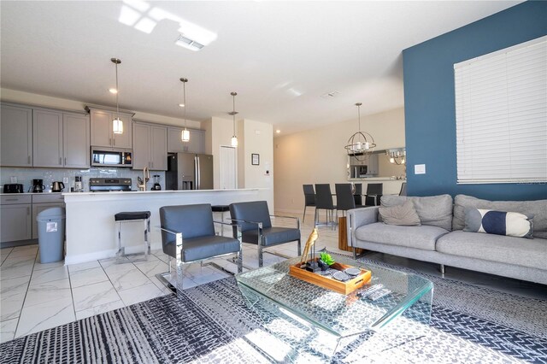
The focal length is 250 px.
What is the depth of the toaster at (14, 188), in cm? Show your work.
Opposite edges: (2, 188), (23, 188)
Physical span ≈ 37.9 cm
Span in the image = 23 - 2 = 21 px
Depth = focal length · physical span / span in the image = 250 · 37.9 / 21 = 451.2 cm
